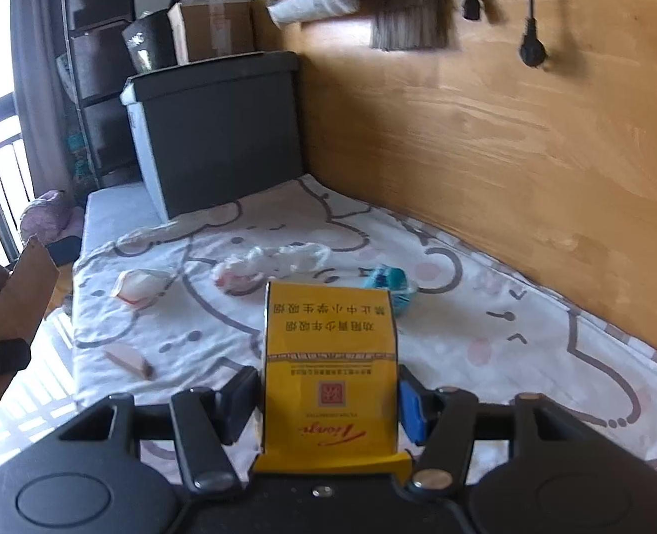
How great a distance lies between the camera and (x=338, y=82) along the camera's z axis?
0.683 meters

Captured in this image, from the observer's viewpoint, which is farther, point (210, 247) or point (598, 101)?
point (210, 247)

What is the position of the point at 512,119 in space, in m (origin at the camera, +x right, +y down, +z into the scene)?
(0.238, -0.193, 0.413)

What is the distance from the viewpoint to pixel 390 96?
0.586 meters

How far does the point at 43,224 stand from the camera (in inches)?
49.41

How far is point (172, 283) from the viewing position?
0.587 metres

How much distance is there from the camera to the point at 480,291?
0.484m

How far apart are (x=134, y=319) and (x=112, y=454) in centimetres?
51.9

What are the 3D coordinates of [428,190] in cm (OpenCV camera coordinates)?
(16.8, -12.9, 60.1)

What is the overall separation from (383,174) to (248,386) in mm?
624

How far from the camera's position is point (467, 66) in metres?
0.436

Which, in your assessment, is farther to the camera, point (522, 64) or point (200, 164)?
point (200, 164)

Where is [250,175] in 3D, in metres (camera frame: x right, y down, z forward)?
(-0.180, -0.211, 0.828)

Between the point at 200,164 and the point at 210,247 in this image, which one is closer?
the point at 210,247

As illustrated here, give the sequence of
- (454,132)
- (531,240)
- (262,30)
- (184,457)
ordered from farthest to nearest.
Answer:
(262,30), (454,132), (531,240), (184,457)

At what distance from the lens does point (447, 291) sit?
0.499 metres

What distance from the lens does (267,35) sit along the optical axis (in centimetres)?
84.2

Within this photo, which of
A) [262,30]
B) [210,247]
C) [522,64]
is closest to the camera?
[522,64]

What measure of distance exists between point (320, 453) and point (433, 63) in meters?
0.544

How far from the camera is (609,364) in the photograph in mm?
334

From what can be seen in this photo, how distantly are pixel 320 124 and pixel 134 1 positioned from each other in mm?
1041

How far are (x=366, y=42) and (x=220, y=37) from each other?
512 mm

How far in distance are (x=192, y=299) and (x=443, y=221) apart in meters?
0.425
